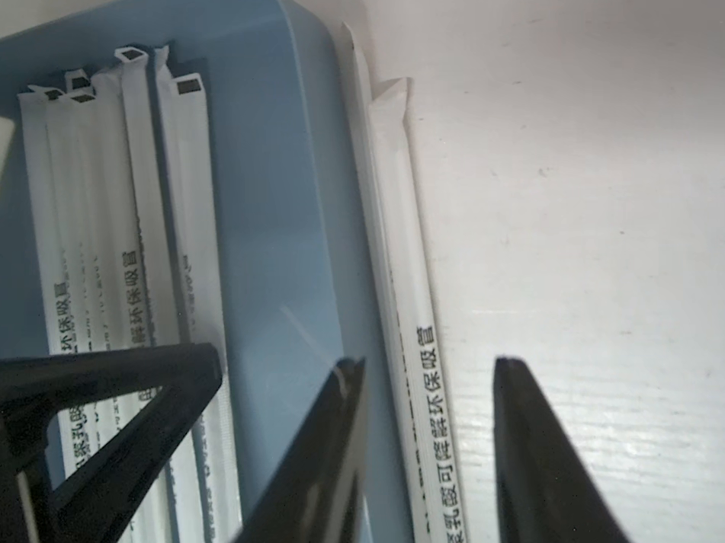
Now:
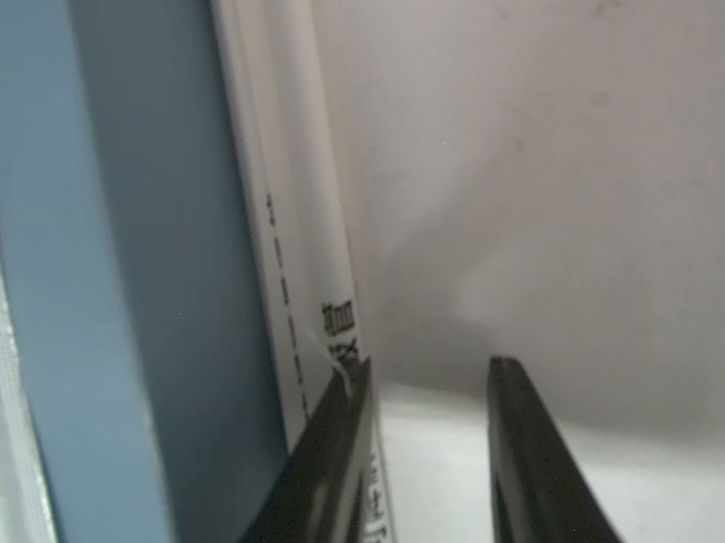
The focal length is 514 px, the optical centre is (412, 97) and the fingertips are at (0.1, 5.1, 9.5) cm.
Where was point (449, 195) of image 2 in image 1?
[474, 269]
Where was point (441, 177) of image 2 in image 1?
[470, 259]
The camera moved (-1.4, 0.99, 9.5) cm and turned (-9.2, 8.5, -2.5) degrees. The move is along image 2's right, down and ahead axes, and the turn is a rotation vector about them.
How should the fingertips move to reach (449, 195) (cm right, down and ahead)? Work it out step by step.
In image 1: (474, 269)
Lens distortion: small
Without the rotation = (474, 269) rotated by (9.2, -8.5, 2.5) degrees = (391, 181)
Shift in x = 391 - 449 = -58 px
Pixels from centre = 391 - 412 = -21 px
Depth = (focal length * move right - pixels from centre * move ahead) / shift = (514 * (-1.4) - (-21) * 9.5) / (-58) = (-719.6 - (-199.5)) / (-58) = -520.1 / (-58) = 9.0 cm
Right of the camera = (x - centre x) * depth / focal length = (449 - 412) * 9.0 / 514 = 0.6 cm
Down from the camera = (y - centre y) * depth / focal length = (195 - 97) * 9.0 / 514 = 1.7 cm
Offset = (right, down, depth) - fingertips = (0.6, 1.7, 9.0) - (0.1, 5.1, 9.5) = (0.5, -3.4, -0.5) cm
Would closing now pinch that exact spot? no
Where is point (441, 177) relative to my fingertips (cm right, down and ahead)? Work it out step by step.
In image 1: (470, 259)
Lens distortion: small
Without the rotation = (470, 259) rotated by (9.2, -8.5, 2.5) degrees = (388, 172)
Shift in x = 388 - 441 = -53 px
Pixels from centre = 388 - 412 = -24 px
Depth = (focal length * move right - pixels from centre * move ahead) / shift = (514 * (-1.4) - (-24) * 9.5) / (-53) = (-719.6 - (-228)) / (-53) = -491.6 / (-53) = 9.3 cm
Right of the camera = (x - centre x) * depth / focal length = (441 - 412) * 9.3 / 514 = 0.5 cm
Down from the camera = (y - centre y) * depth / focal length = (177 - 97) * 9.3 / 514 = 1.4 cm
Offset = (right, down, depth) - fingertips = (0.5, 1.4, 9.3) - (0.1, 5.1, 9.5) = (0.4, -3.7, -0.2) cm
Would closing now pinch that exact spot? no
